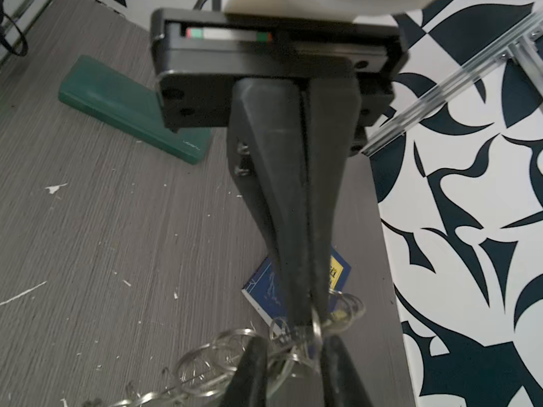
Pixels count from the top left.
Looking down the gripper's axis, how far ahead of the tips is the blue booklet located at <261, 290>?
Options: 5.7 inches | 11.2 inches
11.2 inches

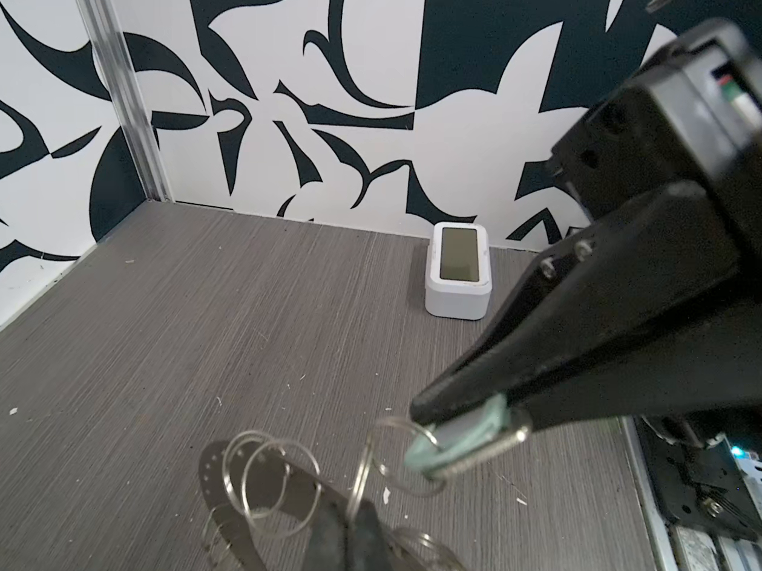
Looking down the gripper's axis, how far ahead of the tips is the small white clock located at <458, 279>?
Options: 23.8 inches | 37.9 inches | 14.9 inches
14.9 inches

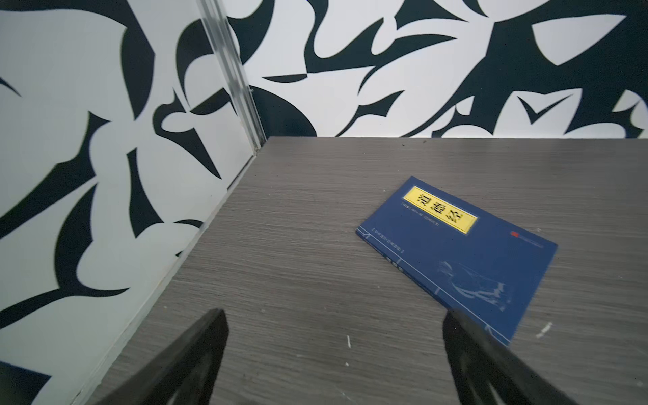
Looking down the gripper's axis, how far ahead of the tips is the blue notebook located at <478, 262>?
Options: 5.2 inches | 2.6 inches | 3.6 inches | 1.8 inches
5.2 inches

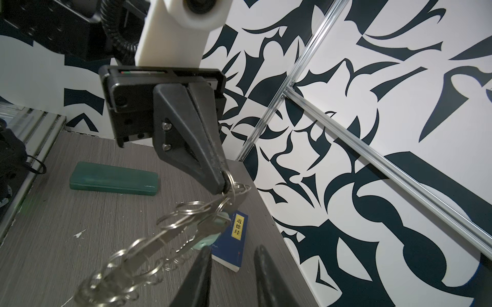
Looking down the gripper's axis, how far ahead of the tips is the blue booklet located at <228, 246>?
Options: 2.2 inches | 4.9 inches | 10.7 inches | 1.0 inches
10.7 inches

